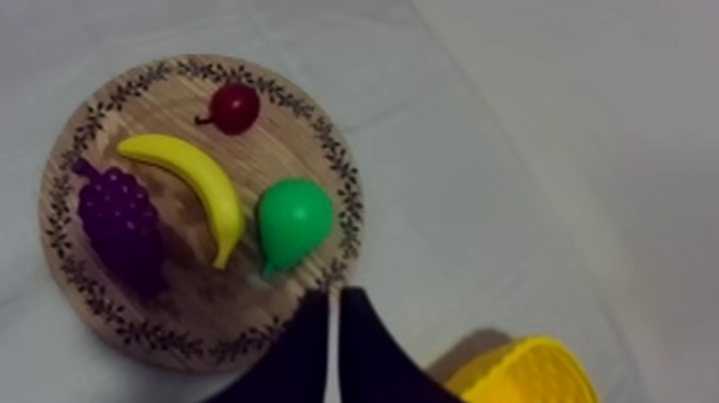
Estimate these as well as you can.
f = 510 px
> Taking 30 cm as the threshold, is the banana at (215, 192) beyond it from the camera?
yes
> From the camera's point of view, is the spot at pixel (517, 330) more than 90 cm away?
no
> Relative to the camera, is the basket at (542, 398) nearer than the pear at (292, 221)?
no
